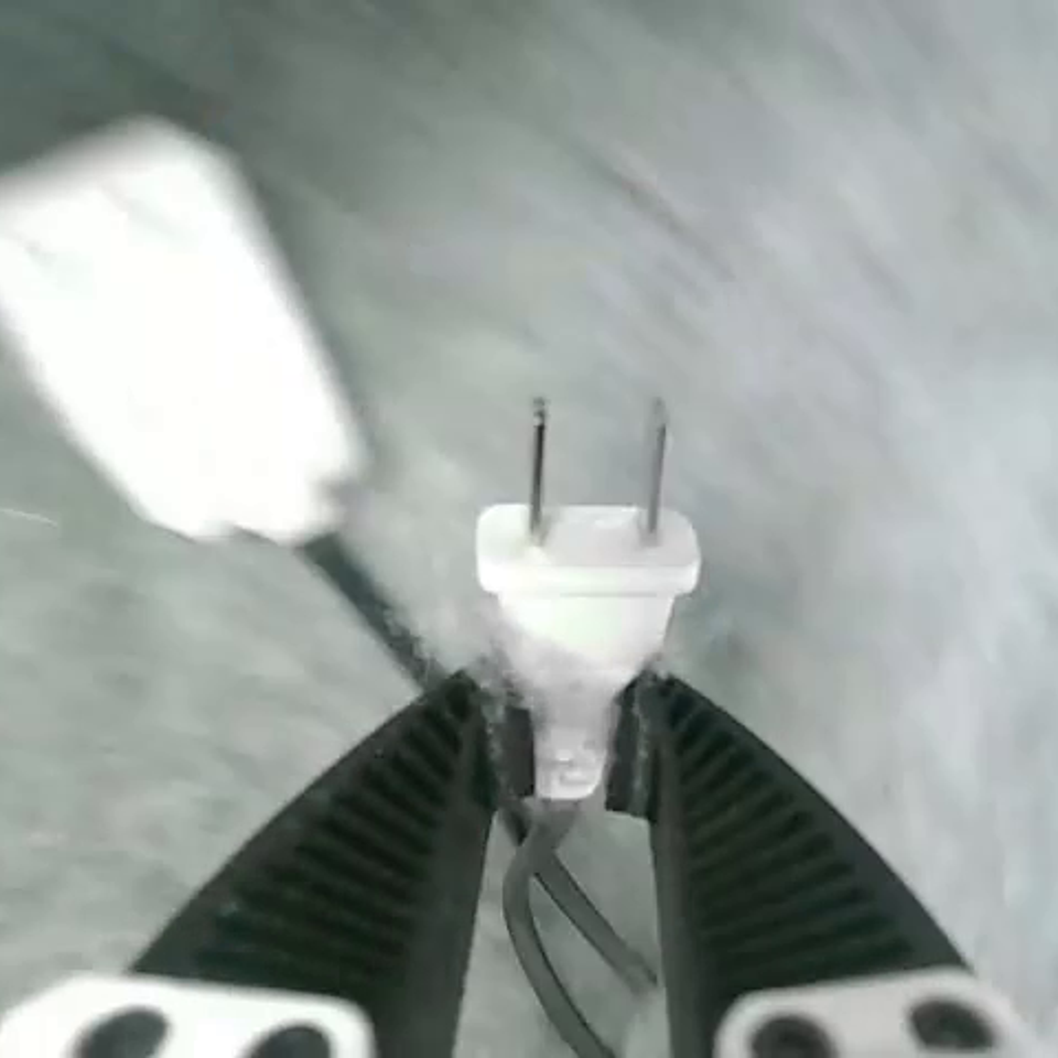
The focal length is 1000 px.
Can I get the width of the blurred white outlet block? about 4.0 cm
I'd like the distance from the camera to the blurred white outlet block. about 14.5 cm
